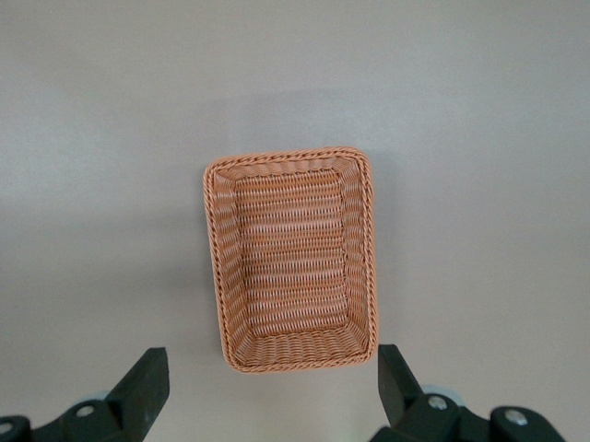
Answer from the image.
What's the end-to-end length of the reddish-brown wicker near (289, 214)?
(A) 339 mm
(B) 562 mm
(A)
Can you tell whether the reddish-brown wicker near (289, 214) is broader than 100 mm?
(A) Yes
(B) No
(A)
